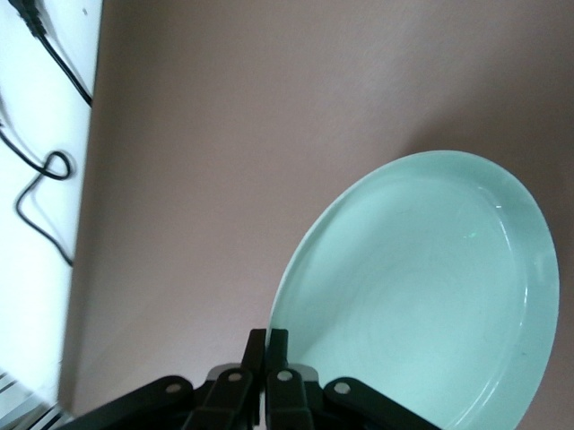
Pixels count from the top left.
Determine whether the green plate located at (421, 296) is positioned at a distance of less than 40 cm from the camera. Yes or no? Answer: yes
Determine whether the surface at (527, 217) is positioned at a distance of less than 8 cm from the camera. Yes or no? Answer: no
Determine whether the surface at (37, 81) is positioned at a distance of less than 22 cm from the camera. Yes or no? Answer: no
